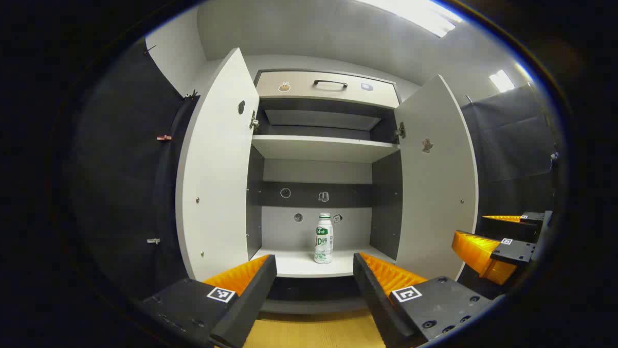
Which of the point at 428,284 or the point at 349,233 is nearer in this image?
the point at 428,284

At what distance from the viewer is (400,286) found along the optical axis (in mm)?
73

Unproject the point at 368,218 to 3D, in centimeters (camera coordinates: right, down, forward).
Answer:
(27.7, 23.0, 70.1)

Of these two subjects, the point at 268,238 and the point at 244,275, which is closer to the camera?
the point at 244,275

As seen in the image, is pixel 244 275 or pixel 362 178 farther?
pixel 362 178

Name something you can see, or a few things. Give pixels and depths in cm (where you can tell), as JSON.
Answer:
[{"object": "bottle", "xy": [323, 238], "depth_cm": 49.5}, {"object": "tall white cabinet", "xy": [323, 145], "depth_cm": 53.7}, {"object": "yellow wood table", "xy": [315, 341]}, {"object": "dark handle", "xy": [330, 83], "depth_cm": 51.0}, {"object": "low shelf", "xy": [295, 263], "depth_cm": 49.1}]

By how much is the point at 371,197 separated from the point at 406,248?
35.8 cm

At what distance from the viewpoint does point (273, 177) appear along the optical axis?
71.4 cm

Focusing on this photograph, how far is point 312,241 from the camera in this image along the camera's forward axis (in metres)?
0.677

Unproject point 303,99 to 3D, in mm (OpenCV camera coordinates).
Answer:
(-22, -289, 512)

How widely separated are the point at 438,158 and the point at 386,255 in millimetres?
449

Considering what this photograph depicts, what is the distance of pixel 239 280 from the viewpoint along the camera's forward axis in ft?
0.304

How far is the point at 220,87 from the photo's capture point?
0.233 m

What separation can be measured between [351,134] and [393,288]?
77.7 cm

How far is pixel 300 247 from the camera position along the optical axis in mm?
671

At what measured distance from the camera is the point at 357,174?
73.1cm

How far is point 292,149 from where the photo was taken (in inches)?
22.80

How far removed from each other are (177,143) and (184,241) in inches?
41.18
